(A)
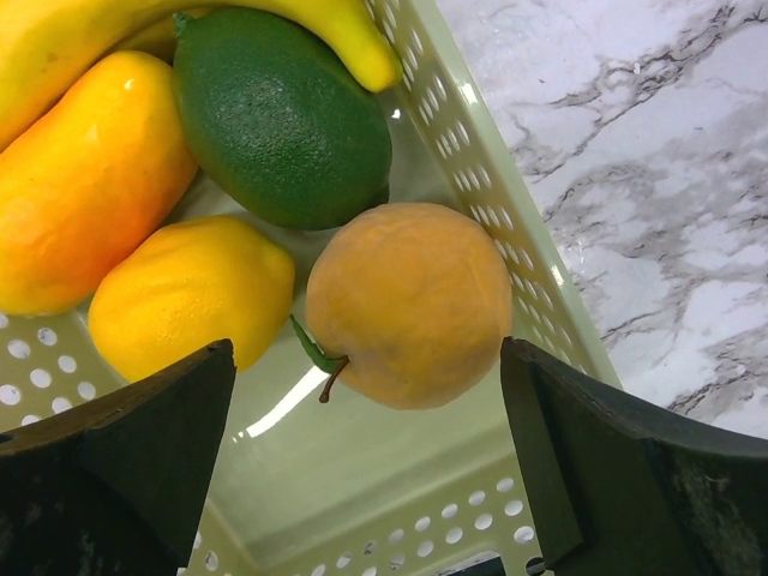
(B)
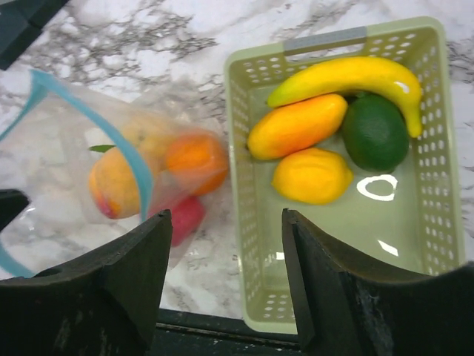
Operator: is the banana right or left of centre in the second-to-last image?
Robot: left
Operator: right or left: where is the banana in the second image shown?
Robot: right
